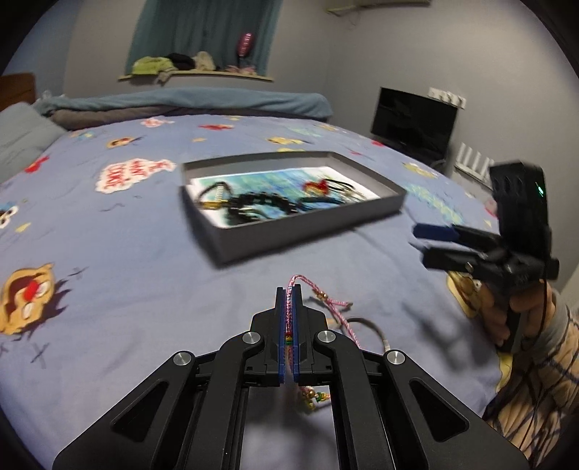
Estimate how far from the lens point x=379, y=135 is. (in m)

1.591

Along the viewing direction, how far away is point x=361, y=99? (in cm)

182.1

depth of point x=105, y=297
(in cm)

12.5

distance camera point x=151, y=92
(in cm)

77.1

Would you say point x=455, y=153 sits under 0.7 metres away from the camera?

no

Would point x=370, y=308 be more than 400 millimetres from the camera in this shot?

no

